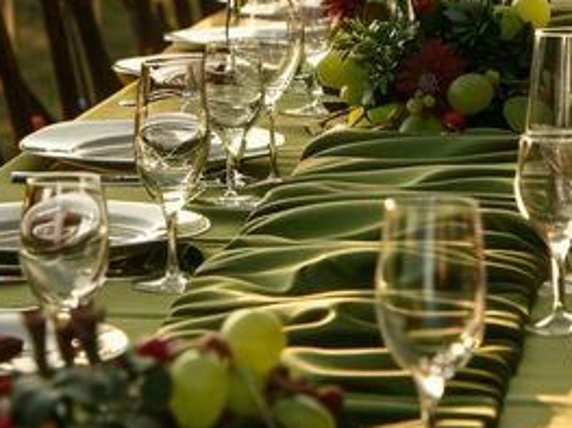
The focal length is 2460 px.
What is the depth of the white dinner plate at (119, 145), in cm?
321.8
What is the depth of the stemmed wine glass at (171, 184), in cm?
242.6
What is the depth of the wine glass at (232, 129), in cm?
265.0
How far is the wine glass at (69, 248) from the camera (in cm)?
197.8
